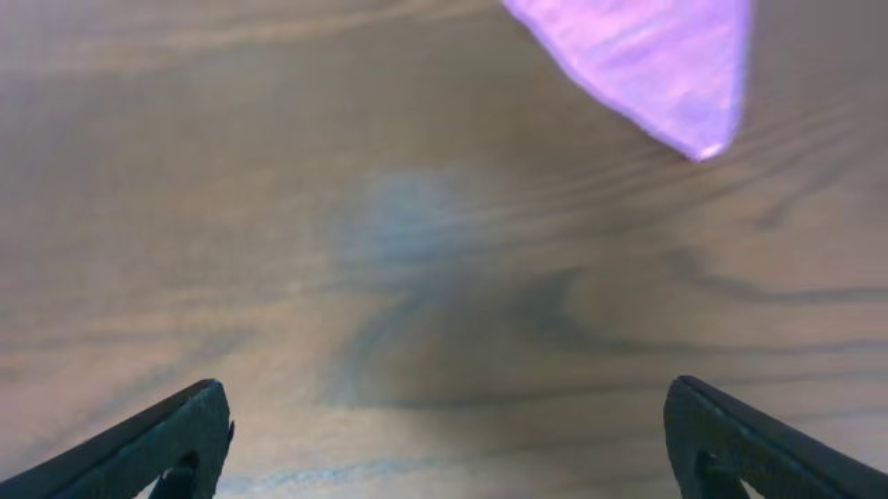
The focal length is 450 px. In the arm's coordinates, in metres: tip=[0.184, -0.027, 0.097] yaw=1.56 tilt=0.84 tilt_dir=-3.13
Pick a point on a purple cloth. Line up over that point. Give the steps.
Purple cloth: pixel (652, 53)
Spot straight below the gripper: (447, 428)
Error right in the image: about 0.121 m
Error up in the image: about 0.203 m
Image right, in the arm's axes = (cos(yaw), sin(yaw)) = (cos(1.56), sin(1.56)) = (0.011, 1.000)
Image up, in the arm's axes = (-sin(yaw), cos(yaw)) = (-1.000, 0.011)
Move = error right * image right + error up * image up = 0.121 * (0.011, 1.000) + 0.203 * (-1.000, 0.011) = (-0.202, 0.123) m
New position = tip + move = (0.184, -0.027) + (-0.202, 0.123) = (-0.018, 0.096) m
Distance to move = sqrt((-0.202)^2 + 0.123^2) = 0.237 m
Lined up to begin with (within 0.02 m)? 0.237 >= 0.02, so no
